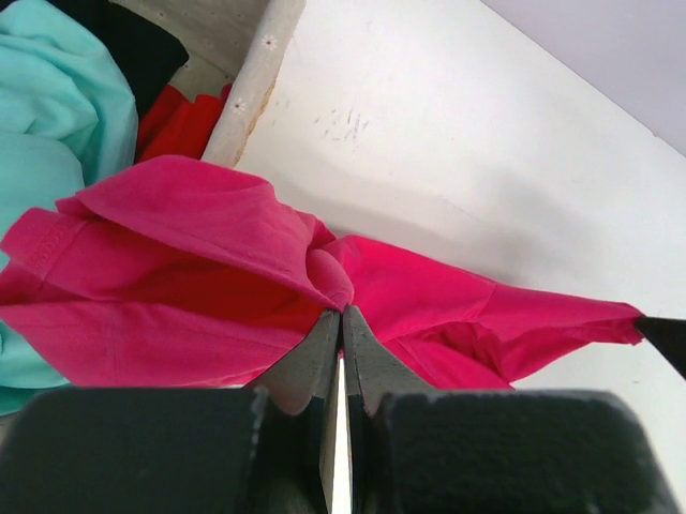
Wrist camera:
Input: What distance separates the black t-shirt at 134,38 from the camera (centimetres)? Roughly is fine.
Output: 34 cm
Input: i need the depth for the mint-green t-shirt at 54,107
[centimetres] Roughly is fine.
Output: 29 cm
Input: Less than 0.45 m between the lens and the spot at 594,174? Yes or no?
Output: no
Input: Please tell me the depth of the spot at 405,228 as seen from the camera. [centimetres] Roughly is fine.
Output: 50 cm
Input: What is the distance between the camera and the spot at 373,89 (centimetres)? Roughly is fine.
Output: 48 cm
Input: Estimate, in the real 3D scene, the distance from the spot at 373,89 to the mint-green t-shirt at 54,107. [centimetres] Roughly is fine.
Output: 32 cm
